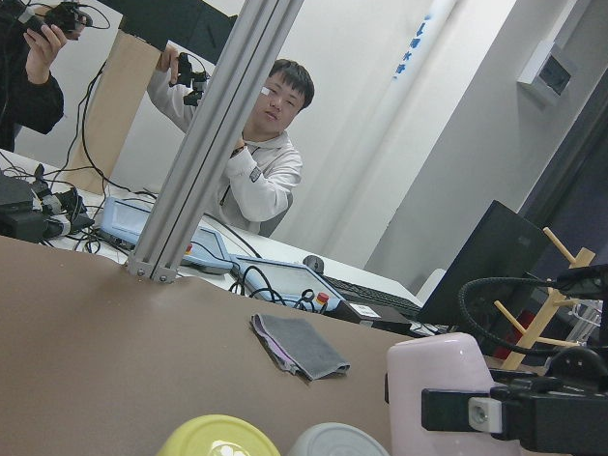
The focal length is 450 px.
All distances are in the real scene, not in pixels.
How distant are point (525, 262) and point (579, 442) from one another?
43.44 inches

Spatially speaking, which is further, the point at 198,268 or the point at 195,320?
the point at 198,268

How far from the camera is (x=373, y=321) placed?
3.572 ft

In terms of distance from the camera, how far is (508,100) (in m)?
2.546

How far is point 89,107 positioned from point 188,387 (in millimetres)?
855

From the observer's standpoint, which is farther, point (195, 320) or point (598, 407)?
point (195, 320)

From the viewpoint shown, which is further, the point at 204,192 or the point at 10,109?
the point at 10,109

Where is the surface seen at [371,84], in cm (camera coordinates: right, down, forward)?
(42.7, -90.6, 284.6)

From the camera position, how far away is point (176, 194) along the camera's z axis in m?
0.612

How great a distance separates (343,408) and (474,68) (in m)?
2.229

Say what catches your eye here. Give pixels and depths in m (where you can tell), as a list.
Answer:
- yellow cup (219,441)
- pink cup (450,384): 0.269 m

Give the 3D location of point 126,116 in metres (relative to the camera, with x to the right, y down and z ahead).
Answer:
(-0.436, -0.274, 1.107)

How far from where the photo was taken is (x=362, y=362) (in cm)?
74.3

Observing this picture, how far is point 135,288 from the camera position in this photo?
0.606 m

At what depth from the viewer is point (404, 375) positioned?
0.286m

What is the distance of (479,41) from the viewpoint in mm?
2365

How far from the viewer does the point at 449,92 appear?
2423 millimetres

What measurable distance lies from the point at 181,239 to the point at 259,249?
742 millimetres
